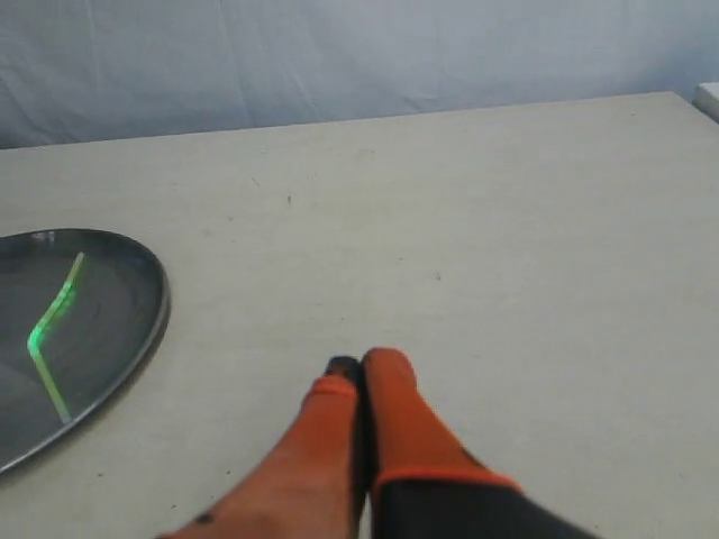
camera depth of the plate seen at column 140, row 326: 39.4 centimetres
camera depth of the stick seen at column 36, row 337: 39.6 centimetres
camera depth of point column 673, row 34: 65.5 centimetres
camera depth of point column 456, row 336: 36.8 centimetres
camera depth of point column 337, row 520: 6.2 centimetres
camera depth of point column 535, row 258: 42.9 centimetres
